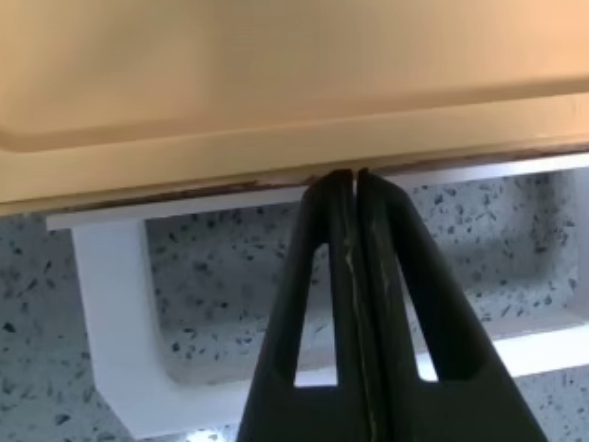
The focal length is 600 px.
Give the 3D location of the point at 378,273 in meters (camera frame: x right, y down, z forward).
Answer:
(0.013, 0.008, 0.093)

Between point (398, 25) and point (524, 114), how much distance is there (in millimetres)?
28

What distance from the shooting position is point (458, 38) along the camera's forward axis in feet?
0.37

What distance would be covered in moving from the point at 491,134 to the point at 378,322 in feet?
0.15

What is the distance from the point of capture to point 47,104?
103 mm

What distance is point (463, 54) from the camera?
4.39 inches

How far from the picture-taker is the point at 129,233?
137mm

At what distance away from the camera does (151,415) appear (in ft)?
0.46

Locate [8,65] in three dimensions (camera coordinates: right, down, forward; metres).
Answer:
(-0.049, -0.026, 0.102)

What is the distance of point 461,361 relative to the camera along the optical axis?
0.277 ft

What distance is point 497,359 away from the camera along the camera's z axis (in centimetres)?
8.1

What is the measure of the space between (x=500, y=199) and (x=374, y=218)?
105mm

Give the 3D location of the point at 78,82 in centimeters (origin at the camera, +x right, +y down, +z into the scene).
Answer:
(-3.7, -2.4, 10.4)

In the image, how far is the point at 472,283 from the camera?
0.19 m

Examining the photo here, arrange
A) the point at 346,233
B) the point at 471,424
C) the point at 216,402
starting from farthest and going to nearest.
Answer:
the point at 216,402 > the point at 346,233 > the point at 471,424

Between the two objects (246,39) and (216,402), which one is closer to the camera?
(246,39)

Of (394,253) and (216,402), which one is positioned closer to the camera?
(394,253)

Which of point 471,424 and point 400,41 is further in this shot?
point 400,41

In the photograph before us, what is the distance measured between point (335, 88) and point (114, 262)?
65mm

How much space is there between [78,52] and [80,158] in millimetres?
19

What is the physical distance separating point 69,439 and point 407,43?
15.0 centimetres

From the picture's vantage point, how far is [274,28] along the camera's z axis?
4.24 inches

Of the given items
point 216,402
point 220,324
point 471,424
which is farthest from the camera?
point 220,324
